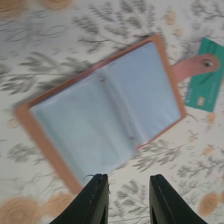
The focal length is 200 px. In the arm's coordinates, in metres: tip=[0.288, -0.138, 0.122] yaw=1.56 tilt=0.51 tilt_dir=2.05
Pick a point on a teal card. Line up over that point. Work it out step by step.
Teal card: at (206, 76)
Where the gripper would land: (77, 126)
Error right in the image ≈ 0.167 m
Error up in the image ≈ 0.043 m
Image right, in the arm's axes = (cos(yaw), sin(yaw)) = (cos(1.56), sin(1.56)) = (0.011, 1.000)
Image up, in the arm's axes = (-sin(yaw), cos(yaw)) = (-1.000, 0.011)
Move = error right · image right + error up · image up = 0.167 · (0.011, 1.000) + 0.043 · (-1.000, 0.011) = (-0.041, 0.167) m
New position = tip + move = (0.288, -0.138) + (-0.041, 0.167) = (0.247, 0.029) m
Distance to move = √((-0.041)² + 0.167²) = 0.172 m
Lined up before moving (within 0.02 m)? 0.172 ≥ 0.02, so no
